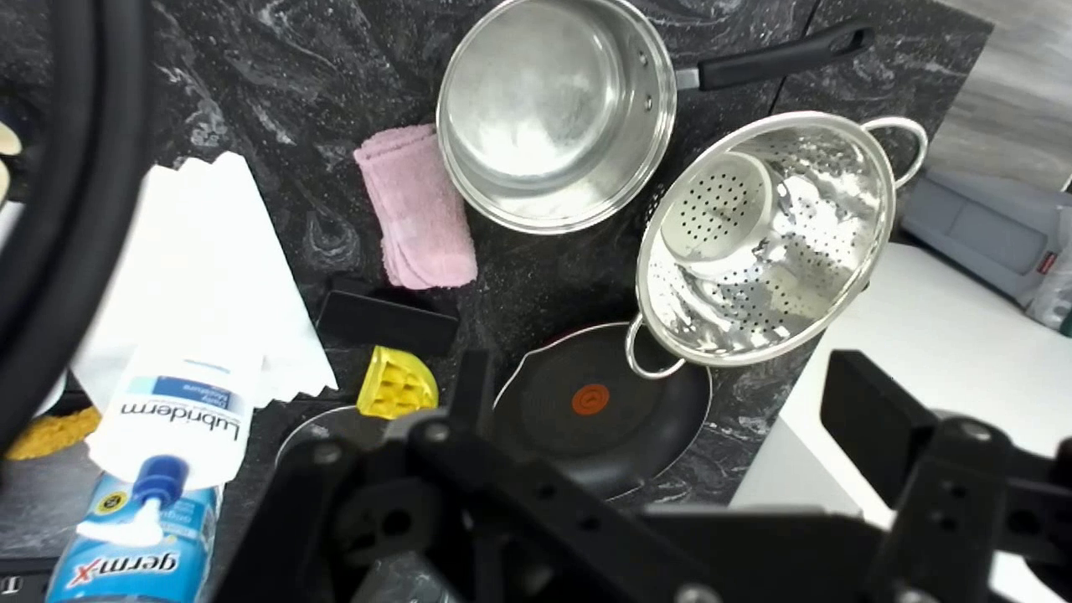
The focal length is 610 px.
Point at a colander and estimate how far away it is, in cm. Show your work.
Position in the image: (825, 226)
Endpoints: (707, 365), (822, 113)
Apparent size = √((822 - 707)² + (365 - 113)²) = 277 px
Actual size ≈ 24.2 cm
Distance = focal length × actual size / apparent size = 610 × 24.2 / 277 = 53.3 cm
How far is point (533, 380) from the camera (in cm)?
68.5
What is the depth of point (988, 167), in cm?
214.9
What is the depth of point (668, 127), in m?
0.46
